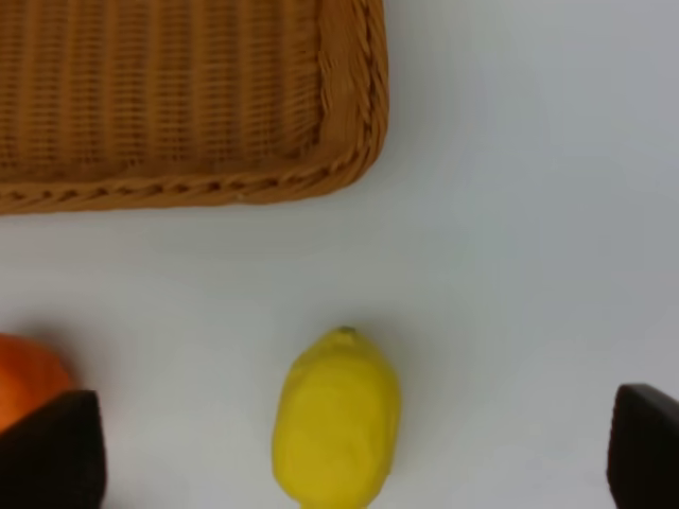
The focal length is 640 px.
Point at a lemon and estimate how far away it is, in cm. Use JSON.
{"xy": [335, 429], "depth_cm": 27.9}
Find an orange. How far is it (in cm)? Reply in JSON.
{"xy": [34, 376], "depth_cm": 30.8}
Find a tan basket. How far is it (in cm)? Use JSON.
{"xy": [140, 103], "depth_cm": 35.3}
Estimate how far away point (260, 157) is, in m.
0.338
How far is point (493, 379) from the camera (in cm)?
33.2
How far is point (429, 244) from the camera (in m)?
0.344
